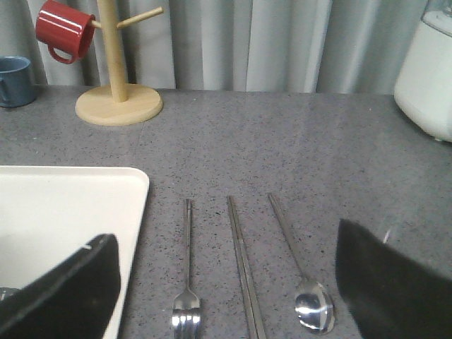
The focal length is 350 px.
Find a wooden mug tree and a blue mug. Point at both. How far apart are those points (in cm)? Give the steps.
Wooden mug tree: pixel (116, 85), depth ≈ 60.1 cm
Blue mug: pixel (15, 79), depth ≈ 58.5 cm
Offset in the image plane ≈ 16.3 cm
Depth offset = 60.1 − 58.5 = 1.6 cm
Distance = √(offset in the image plane² + depth offset²) = √(16.3² + 1.6²) = 16.4 cm
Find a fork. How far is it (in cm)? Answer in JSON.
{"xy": [187, 283], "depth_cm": 33.6}
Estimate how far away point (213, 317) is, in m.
0.311
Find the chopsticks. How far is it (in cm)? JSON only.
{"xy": [244, 271], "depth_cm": 35.0}
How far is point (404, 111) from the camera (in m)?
0.614
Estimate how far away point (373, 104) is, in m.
0.687
